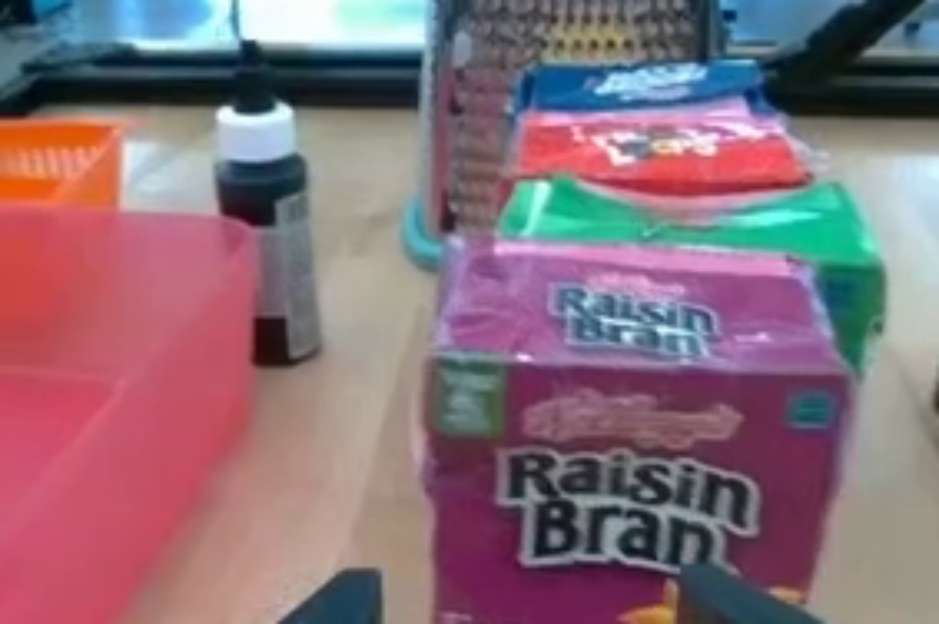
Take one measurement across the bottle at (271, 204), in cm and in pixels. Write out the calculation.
Real span ≈ 3.1 cm
Opposite edges: (221, 209), (307, 201)
Span in pixels = √((307 − 221)² + (209 − 201)²) = 86 px
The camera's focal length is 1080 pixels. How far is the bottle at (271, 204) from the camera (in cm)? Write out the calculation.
Distance from the camera = focal length × real span / span in pixels = 1080 × 3.1 / 86 = 38.9 cm
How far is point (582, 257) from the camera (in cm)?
19.8
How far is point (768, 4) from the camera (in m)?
0.967
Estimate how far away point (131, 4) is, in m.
4.416
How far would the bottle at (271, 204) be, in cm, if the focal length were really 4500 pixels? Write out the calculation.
Distance from the camera = focal length × real span / span in pixels = 4500 × 3.1 / 86 = 162.2 cm
